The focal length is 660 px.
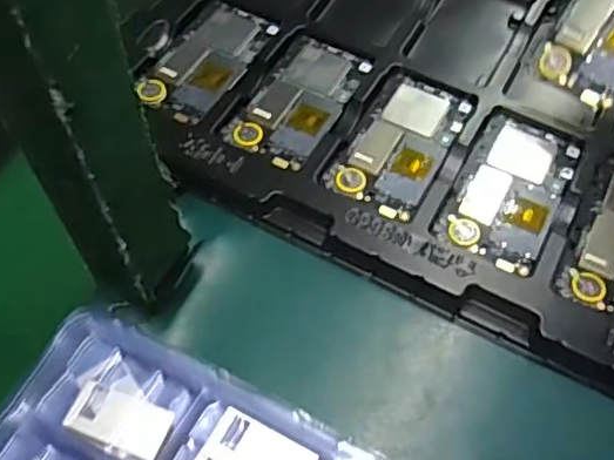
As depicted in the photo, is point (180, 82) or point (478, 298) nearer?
point (478, 298)

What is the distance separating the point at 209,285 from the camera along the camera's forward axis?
0.420 metres

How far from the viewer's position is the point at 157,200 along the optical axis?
1.125ft

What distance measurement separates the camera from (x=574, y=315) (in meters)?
0.404

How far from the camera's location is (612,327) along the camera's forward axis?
397 mm

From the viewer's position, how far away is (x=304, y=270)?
0.435 metres

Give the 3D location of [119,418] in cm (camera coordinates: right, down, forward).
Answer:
(-8.1, 8.2, 28.6)

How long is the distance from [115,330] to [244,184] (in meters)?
0.170

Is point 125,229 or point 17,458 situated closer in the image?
point 17,458

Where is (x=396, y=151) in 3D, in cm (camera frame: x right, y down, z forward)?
(6.3, -5.5, 47.0)

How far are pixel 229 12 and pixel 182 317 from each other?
27.1 centimetres

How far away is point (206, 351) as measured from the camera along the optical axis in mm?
400

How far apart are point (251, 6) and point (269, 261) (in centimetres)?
23.6

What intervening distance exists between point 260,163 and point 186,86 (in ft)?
0.309

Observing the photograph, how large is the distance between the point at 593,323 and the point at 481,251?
7.9 cm

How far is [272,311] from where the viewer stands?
1.383ft

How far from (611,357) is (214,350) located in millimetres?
233

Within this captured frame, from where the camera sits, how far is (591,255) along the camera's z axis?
43.0cm

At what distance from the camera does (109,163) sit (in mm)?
293

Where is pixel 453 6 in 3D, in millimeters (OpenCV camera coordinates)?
(129, -197, 584)

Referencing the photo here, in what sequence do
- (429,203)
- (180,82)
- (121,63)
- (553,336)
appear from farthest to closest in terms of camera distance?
1. (180,82)
2. (429,203)
3. (553,336)
4. (121,63)

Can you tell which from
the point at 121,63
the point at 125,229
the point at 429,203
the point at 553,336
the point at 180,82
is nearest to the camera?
the point at 121,63

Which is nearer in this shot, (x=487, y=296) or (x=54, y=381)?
(x=54, y=381)
